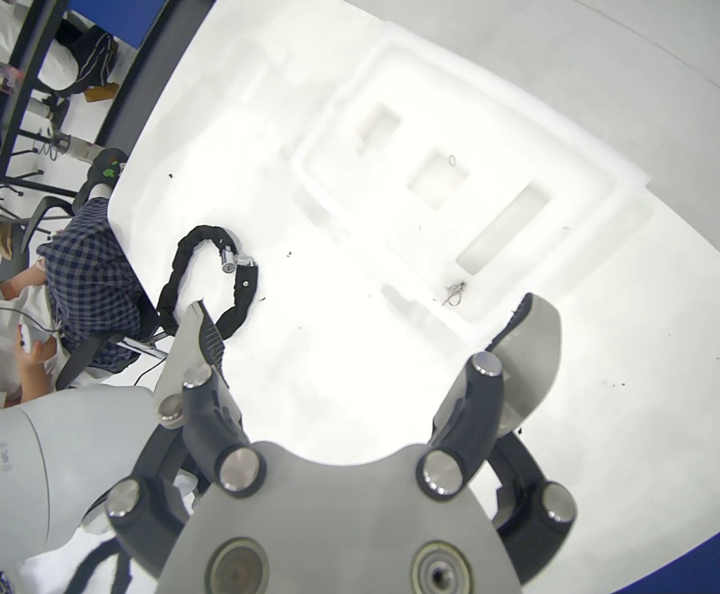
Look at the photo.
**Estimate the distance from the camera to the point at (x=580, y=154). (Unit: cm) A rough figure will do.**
22 centimetres.

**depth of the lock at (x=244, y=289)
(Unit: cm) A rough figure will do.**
40 centimetres.

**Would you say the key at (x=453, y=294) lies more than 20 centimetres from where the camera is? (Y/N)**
Y.

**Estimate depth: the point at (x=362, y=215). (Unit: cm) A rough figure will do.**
30 centimetres.

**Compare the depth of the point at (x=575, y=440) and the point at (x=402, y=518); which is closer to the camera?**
The point at (x=402, y=518).

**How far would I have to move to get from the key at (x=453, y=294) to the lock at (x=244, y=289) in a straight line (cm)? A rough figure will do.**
29 centimetres.

